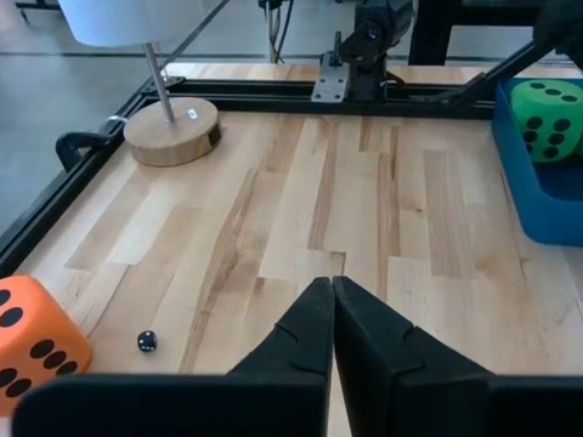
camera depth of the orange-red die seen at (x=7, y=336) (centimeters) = 28.5
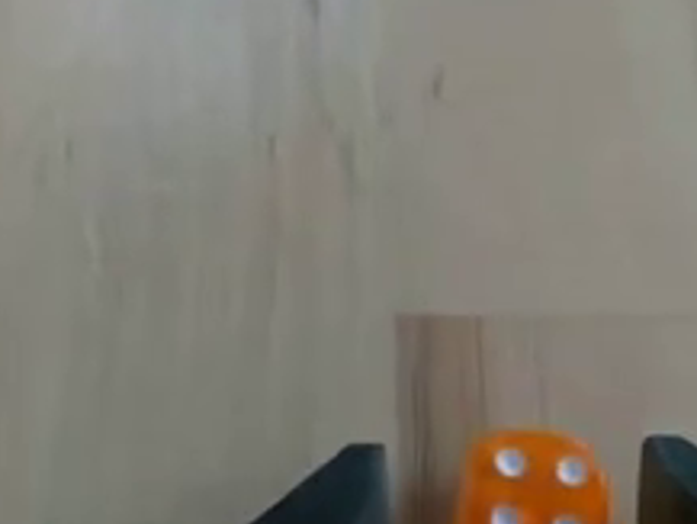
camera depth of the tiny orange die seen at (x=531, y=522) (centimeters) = 10.3
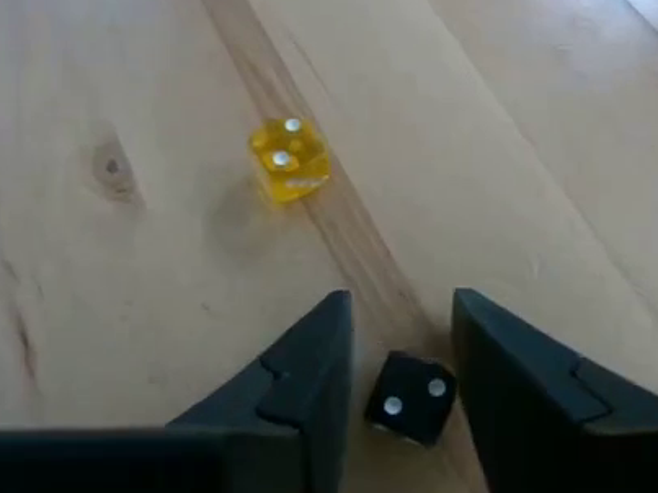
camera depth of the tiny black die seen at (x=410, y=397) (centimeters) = 9.6
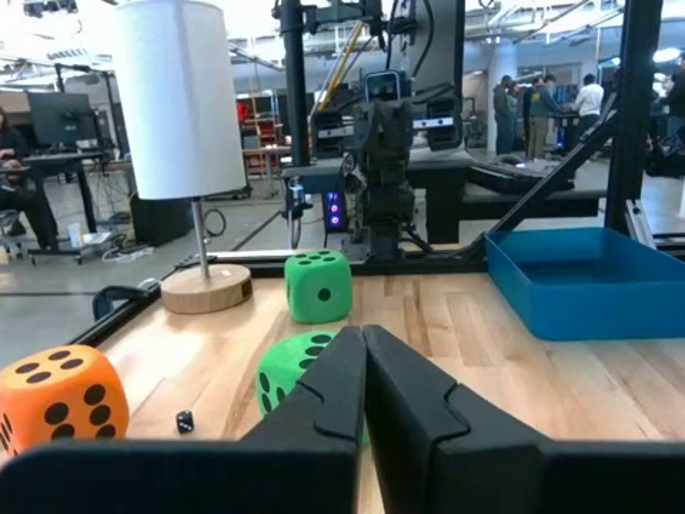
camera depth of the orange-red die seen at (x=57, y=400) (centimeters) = 33.3
